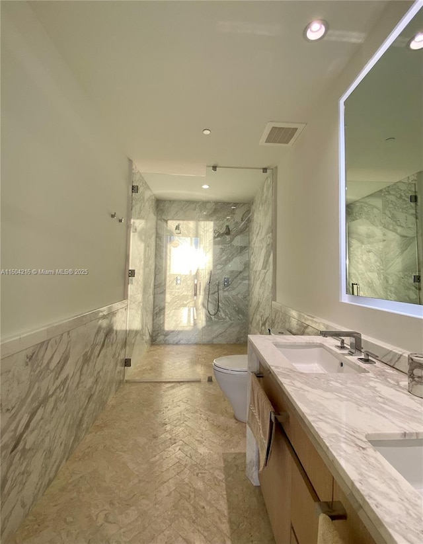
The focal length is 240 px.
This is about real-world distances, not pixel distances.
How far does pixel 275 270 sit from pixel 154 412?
1.94 m

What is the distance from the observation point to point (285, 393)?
2.84 feet

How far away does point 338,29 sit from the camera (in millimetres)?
1278

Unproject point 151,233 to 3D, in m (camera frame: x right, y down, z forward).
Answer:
(-0.92, -0.60, 3.76)

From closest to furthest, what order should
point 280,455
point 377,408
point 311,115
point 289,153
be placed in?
1. point 377,408
2. point 280,455
3. point 311,115
4. point 289,153

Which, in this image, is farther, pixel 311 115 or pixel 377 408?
pixel 311 115

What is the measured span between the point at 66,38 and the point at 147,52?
44 cm

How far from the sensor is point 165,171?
3098 millimetres

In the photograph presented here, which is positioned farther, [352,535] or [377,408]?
[377,408]

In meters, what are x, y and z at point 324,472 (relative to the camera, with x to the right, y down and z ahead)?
(0.30, 0.53, 0.64)

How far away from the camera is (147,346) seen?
3.77 meters

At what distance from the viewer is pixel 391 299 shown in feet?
3.76

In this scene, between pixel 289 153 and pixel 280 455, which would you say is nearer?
pixel 280 455

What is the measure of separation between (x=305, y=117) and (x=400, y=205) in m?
1.28

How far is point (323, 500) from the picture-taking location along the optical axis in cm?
63

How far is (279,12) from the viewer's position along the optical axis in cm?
119

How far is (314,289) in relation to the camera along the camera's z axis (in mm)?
1877

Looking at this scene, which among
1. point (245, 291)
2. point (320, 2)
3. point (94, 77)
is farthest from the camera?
point (245, 291)

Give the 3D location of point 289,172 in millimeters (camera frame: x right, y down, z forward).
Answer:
(790, -1008, 2475)

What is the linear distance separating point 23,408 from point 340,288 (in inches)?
72.4

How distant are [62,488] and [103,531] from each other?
405mm

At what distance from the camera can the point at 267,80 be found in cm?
160

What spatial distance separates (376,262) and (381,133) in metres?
0.67
